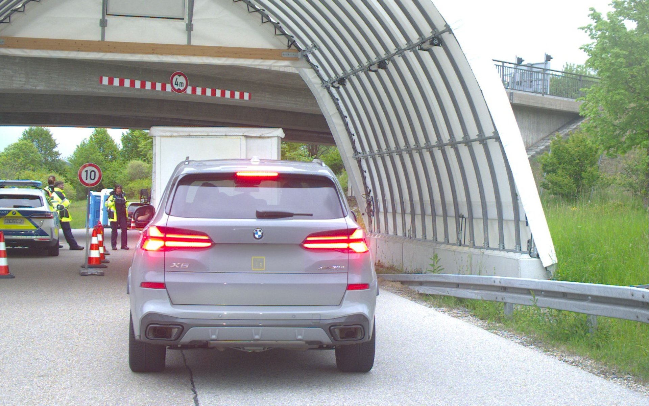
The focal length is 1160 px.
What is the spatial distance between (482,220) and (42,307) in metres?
8.27

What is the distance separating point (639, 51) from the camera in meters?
26.3

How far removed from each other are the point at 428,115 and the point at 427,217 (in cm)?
309

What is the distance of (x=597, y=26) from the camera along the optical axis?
91.2 feet

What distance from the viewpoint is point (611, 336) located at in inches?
461

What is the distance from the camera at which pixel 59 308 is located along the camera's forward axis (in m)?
14.3

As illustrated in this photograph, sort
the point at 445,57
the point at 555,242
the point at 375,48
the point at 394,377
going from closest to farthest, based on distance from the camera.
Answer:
the point at 394,377, the point at 555,242, the point at 445,57, the point at 375,48

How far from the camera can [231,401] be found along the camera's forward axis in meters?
8.35

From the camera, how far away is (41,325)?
1255 cm

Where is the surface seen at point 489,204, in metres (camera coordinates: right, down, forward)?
(2.81, 0.10, 19.43)

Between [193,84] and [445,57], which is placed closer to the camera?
[445,57]

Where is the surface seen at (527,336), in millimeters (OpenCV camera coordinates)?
(2209, 1475, 12485)

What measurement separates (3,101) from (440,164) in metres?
23.4

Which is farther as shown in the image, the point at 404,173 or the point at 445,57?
the point at 404,173

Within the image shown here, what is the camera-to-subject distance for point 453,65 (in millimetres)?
18823

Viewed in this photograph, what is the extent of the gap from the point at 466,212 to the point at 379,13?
3832 mm

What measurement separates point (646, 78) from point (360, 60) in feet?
24.9

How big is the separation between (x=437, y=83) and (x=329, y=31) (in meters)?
4.94

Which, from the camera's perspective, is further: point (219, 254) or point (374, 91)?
point (374, 91)

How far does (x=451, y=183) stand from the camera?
21.2 meters

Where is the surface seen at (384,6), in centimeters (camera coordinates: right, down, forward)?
(108, -330, 1998)

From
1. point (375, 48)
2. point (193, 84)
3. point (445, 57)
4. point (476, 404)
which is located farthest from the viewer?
point (193, 84)

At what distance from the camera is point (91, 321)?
1303cm
